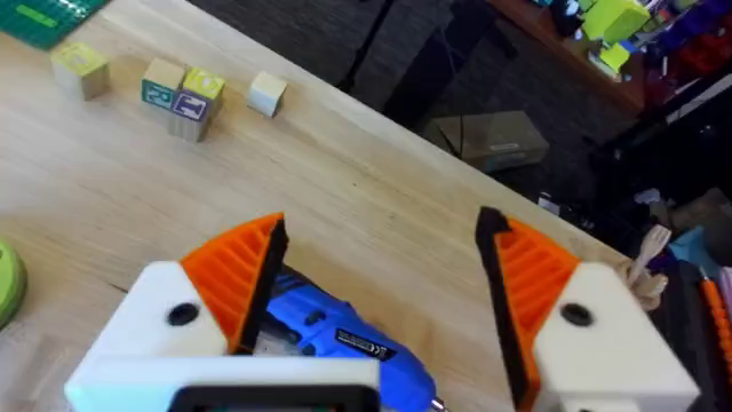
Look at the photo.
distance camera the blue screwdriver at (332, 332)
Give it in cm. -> I'd estimate 32.1 cm.
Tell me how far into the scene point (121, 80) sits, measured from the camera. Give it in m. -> Depth: 0.403 m.
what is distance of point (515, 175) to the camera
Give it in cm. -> The camera is 203.8 cm from point (515, 175).
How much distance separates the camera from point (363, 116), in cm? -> Roughly 51.8 cm from the viewpoint.
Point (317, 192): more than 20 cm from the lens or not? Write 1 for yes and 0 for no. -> 1
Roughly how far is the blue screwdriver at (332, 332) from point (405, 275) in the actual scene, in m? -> They're about 0.127 m apart.
